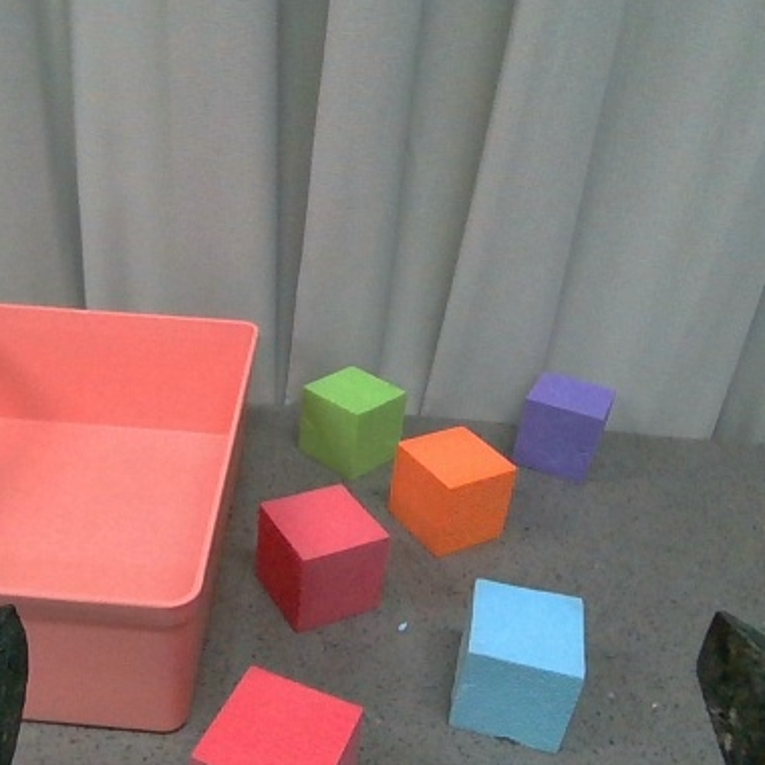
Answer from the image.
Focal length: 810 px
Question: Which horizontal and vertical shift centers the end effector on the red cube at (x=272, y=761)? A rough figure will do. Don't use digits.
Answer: Left: one centimetre, down: twenty centimetres.

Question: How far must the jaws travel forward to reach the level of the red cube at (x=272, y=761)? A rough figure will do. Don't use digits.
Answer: Sixteen centimetres.

